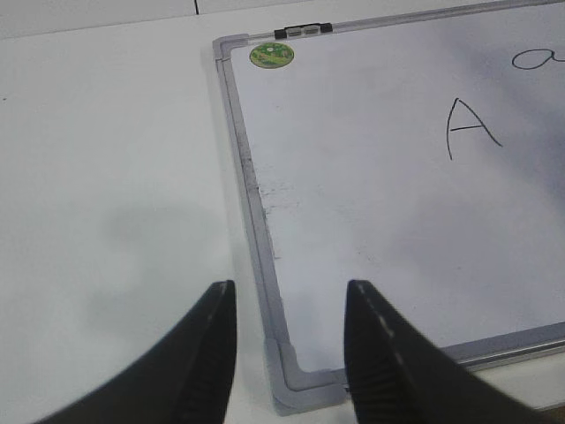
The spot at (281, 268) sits 34.9 cm from the camera.
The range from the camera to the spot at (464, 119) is 45.5 cm.
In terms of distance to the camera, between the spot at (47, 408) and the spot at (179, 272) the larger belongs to the spot at (179, 272).
